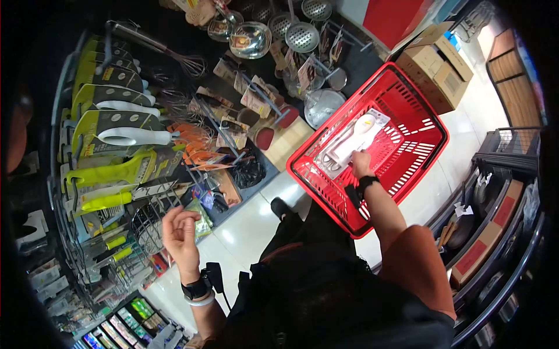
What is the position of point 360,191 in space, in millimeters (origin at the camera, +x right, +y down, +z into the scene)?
(215, 55, 439)

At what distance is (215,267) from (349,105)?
1.681 feet

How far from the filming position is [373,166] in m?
0.670

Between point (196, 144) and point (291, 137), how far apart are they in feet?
1.964

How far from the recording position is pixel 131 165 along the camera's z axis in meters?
0.216

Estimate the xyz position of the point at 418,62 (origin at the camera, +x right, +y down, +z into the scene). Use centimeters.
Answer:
(36.7, -28.6, 29.5)

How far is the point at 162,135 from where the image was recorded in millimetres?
204

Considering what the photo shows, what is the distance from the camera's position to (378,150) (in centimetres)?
66.6

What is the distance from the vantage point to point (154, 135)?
0.186m

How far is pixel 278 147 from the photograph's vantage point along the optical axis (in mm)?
994

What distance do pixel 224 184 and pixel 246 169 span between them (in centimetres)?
21.4

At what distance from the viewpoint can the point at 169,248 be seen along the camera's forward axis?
0.800 feet

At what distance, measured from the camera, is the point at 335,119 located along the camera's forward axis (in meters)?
0.462

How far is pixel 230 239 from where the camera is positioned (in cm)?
384.9

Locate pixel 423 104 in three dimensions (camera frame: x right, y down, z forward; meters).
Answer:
(0.444, -0.205, 0.388)

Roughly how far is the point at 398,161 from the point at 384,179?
0.093 meters
